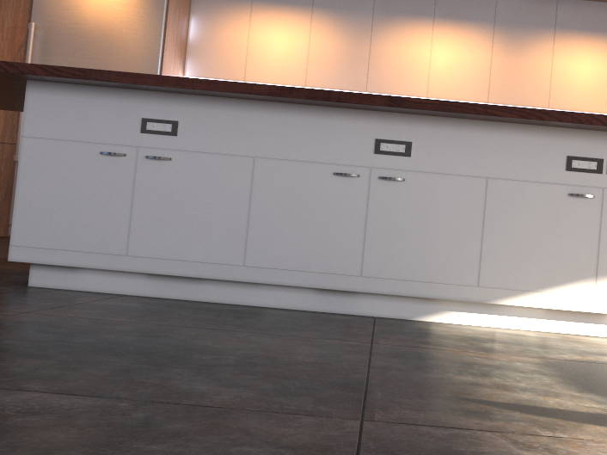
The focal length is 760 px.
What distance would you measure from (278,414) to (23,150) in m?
2.58

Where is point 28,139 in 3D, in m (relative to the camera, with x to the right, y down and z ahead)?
(-1.20, -0.39, 3.51)

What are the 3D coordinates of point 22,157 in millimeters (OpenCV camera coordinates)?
(-1228, -307, 3515)

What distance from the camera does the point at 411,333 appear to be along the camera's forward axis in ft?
9.20

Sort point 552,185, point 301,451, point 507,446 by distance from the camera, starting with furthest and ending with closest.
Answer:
1. point 552,185
2. point 507,446
3. point 301,451

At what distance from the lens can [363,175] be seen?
11.0 ft

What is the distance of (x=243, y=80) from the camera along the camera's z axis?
6.14 metres

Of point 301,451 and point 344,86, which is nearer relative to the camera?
point 301,451

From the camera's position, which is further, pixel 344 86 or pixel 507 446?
pixel 344 86

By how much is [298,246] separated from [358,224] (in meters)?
0.28

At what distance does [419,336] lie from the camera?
2.71 metres

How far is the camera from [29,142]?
11.5ft

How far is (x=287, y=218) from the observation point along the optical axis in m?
3.38

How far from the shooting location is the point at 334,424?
4.17 feet

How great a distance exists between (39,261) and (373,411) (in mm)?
2467

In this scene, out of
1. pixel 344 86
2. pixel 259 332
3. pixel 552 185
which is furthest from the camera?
pixel 344 86

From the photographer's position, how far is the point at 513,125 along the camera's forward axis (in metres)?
3.29

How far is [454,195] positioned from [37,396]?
2.30 metres

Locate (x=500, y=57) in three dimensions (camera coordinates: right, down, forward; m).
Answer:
(1.57, -1.36, 5.93)

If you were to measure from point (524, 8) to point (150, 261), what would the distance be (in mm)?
3950

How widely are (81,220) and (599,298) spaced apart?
90.9 inches

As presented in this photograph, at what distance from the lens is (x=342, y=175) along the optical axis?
335 cm
